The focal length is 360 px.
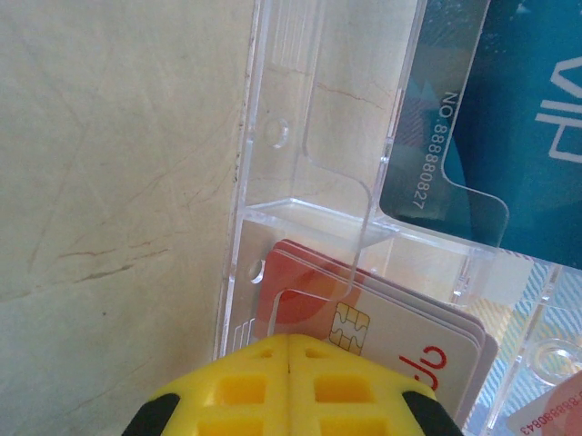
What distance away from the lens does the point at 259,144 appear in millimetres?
86

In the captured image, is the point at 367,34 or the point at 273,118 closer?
the point at 273,118

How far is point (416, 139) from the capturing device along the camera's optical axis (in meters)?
0.089

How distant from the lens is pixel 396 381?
0.216ft

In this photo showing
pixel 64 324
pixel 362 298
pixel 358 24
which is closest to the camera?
pixel 64 324

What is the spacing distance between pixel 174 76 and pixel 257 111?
2.3cm

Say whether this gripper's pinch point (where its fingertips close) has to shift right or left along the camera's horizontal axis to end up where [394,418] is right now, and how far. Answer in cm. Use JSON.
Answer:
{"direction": "right", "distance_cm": 1.6}

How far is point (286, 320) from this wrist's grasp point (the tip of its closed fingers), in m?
0.009

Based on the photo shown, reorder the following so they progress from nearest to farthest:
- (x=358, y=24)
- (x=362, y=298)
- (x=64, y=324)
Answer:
(x=64, y=324) → (x=362, y=298) → (x=358, y=24)

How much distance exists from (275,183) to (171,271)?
36 millimetres

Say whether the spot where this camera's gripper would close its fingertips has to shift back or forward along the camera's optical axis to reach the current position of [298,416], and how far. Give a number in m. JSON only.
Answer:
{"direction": "back", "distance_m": 0.036}

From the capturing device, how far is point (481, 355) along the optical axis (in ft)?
0.231

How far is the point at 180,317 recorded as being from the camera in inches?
3.24

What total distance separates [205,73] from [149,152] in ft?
0.061

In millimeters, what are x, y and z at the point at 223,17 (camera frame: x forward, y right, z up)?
(67, -12, 38)

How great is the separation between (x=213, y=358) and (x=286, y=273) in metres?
0.032

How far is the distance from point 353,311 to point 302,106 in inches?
2.12

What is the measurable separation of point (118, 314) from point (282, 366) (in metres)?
0.034

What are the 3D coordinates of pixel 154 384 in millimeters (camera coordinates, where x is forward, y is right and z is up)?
(82, -30, -38)

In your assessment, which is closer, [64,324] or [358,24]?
[64,324]

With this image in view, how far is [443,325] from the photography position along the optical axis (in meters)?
0.071

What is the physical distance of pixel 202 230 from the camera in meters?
0.079

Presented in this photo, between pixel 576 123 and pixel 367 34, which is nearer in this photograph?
pixel 576 123

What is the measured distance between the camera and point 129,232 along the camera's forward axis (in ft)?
0.213

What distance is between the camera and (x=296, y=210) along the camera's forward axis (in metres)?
0.101

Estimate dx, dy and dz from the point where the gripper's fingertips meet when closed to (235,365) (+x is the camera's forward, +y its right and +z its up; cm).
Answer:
(-2.0, -1.1, 0.5)

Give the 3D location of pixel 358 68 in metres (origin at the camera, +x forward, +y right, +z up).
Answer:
(0.112, 0.023, 0.047)
